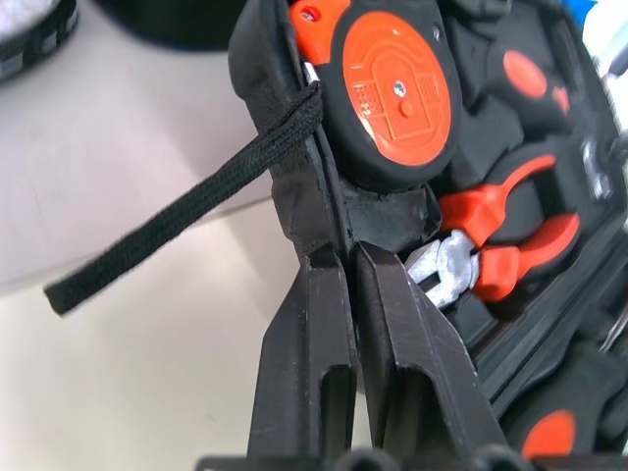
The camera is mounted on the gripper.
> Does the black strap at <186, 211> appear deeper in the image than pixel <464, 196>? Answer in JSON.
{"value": false}
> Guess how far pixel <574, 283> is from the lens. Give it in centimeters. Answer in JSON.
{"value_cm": 15.6}
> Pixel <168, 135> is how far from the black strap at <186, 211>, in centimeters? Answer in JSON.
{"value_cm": 14.9}
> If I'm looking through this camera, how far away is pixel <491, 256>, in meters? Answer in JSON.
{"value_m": 0.133}
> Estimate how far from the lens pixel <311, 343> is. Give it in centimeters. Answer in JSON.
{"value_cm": 6.2}
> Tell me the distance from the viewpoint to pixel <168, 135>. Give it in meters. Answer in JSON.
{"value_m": 0.207}
